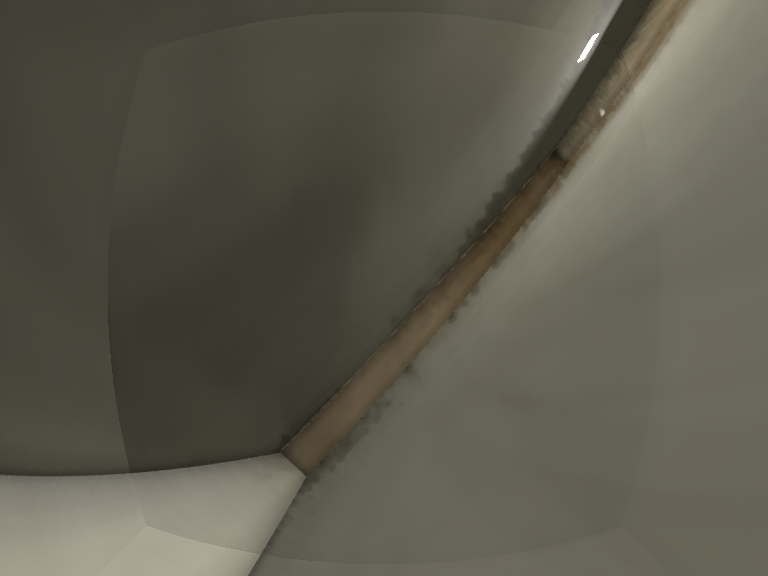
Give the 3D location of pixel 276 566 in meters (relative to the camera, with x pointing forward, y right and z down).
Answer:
(0.187, -0.076, 0.198)

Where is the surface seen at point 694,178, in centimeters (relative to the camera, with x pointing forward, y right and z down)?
(7.7, 9.8, -3.5)

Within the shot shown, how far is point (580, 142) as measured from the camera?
214.8cm

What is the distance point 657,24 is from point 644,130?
2.216 m

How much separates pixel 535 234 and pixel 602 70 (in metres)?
1.492

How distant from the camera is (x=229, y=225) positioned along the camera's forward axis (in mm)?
157

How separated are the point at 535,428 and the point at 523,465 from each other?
0.013 meters

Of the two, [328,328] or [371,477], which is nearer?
[371,477]

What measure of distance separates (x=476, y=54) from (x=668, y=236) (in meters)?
0.225

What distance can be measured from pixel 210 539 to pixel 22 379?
261 mm

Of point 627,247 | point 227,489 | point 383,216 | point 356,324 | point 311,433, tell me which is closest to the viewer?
point 627,247

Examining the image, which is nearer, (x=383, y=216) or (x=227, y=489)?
(x=383, y=216)

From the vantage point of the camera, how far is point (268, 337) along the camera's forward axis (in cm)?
30.6

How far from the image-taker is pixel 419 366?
735 mm

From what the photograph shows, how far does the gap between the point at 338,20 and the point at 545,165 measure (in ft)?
8.411

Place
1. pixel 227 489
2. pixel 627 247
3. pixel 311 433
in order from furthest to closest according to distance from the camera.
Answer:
pixel 311 433, pixel 227 489, pixel 627 247

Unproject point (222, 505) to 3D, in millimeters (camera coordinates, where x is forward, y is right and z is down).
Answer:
(349, -202, 272)

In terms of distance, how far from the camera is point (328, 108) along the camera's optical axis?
15.3 cm

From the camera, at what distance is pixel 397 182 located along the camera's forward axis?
0.300 metres

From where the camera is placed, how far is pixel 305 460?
1248 millimetres

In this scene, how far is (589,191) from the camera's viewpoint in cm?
28.8

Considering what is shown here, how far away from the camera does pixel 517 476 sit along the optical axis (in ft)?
0.221

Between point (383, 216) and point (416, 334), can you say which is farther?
point (416, 334)
